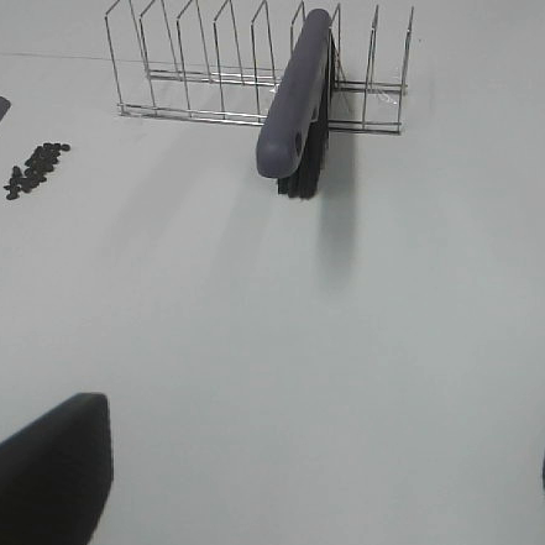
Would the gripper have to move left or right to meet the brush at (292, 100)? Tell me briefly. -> Left for the brush at (292, 100).
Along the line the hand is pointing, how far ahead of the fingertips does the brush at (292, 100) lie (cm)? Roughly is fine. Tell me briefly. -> 36cm along the approach axis.
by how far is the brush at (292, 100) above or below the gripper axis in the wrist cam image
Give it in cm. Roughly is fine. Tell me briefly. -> Target offset 3cm up.
